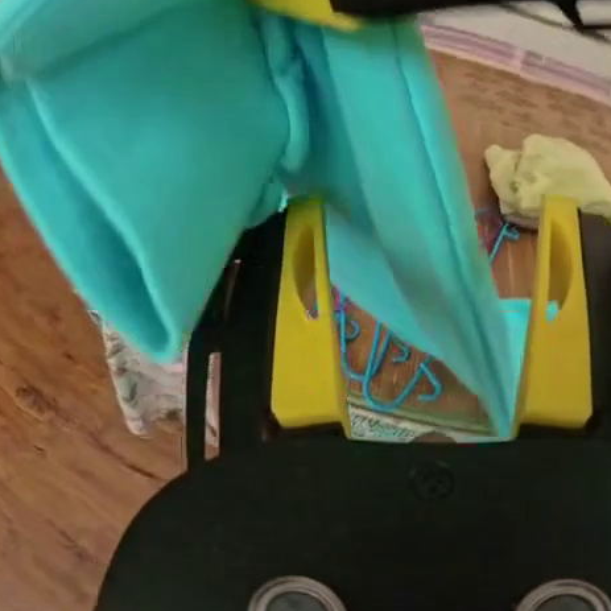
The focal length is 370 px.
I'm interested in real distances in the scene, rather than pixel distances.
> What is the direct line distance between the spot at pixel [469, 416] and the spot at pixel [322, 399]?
379 millimetres.
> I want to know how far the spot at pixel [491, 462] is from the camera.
52 millimetres.
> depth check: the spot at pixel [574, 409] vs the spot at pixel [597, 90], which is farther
The spot at pixel [597, 90].
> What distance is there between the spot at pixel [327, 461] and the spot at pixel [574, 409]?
45 millimetres.
